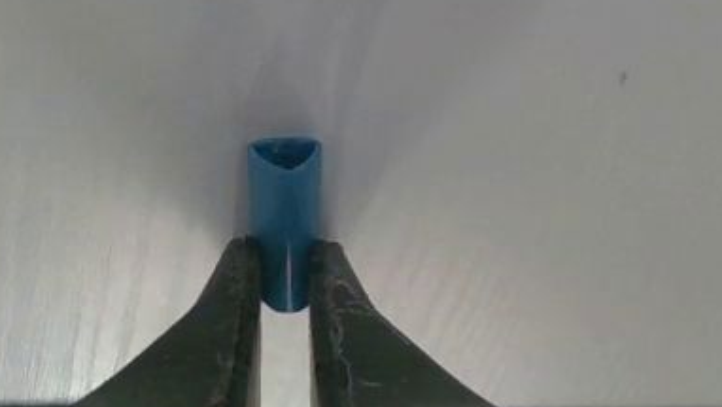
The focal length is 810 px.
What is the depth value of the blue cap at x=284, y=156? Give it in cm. ~14.1 cm
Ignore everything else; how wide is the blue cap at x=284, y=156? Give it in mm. ~12 mm
